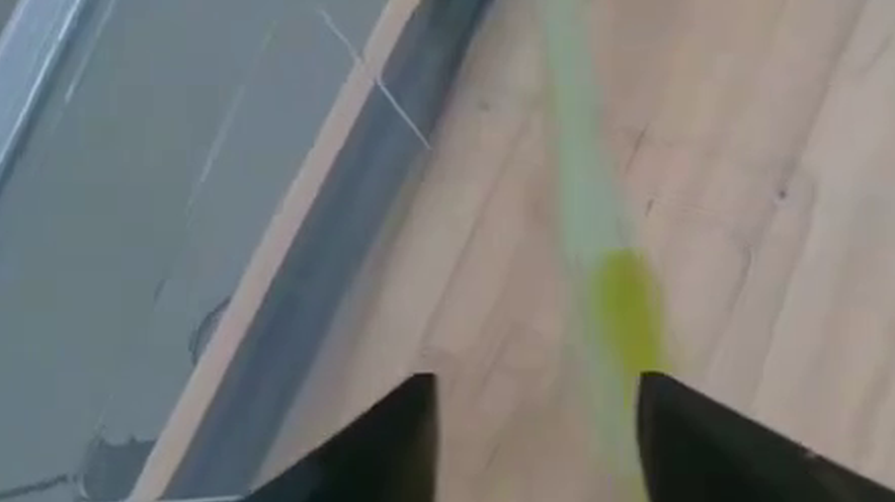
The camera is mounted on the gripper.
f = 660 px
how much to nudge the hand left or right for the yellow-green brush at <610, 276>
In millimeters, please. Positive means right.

34

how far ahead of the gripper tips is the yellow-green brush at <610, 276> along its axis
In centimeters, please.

12

